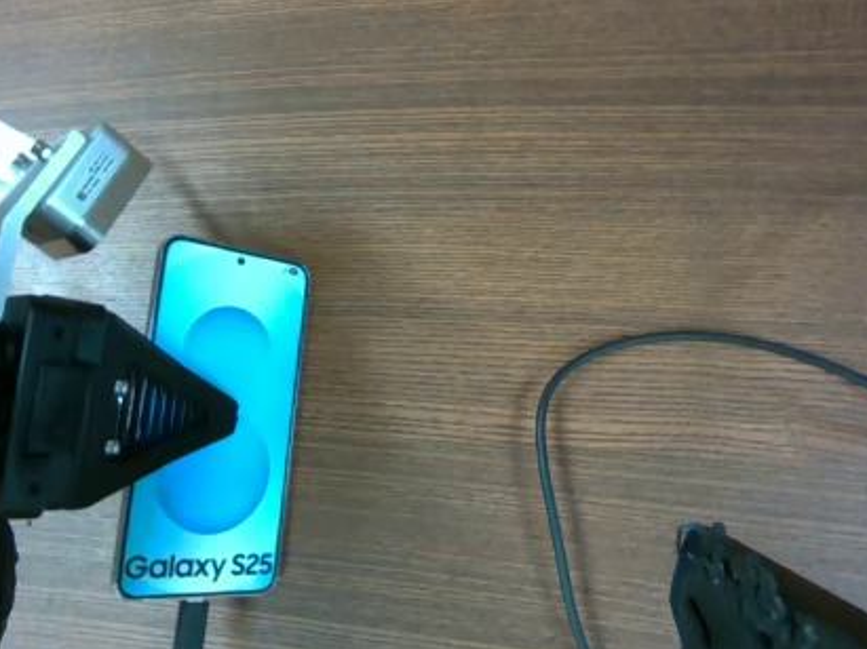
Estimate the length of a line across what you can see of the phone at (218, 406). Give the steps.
True span: about 14.4 cm
Edges: (193, 595), (239, 250)
Span in pixels = sqrt((239 - 193)^2 + (595 - 250)^2) = 348 px
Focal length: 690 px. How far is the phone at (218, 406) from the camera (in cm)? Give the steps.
Distance = focal length * true span / span in pixels = 690 * 14.4 / 348 = 28.6 cm
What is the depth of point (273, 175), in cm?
33.5
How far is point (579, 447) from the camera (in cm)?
28.6
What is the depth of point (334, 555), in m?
0.298
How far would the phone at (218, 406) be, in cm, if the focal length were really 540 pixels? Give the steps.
Distance = focal length * true span / span in pixels = 540 * 14.4 / 348 = 22.3 cm
